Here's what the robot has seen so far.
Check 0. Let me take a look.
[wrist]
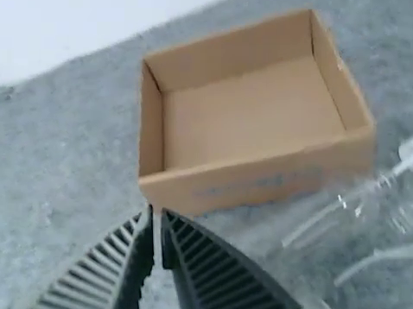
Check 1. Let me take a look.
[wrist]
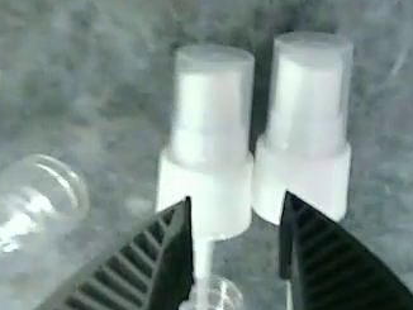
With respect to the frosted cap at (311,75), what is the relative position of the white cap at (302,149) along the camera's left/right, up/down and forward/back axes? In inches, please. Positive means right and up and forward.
(0.0, -0.6, 0.3)
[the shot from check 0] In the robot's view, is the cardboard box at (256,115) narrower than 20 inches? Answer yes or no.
yes
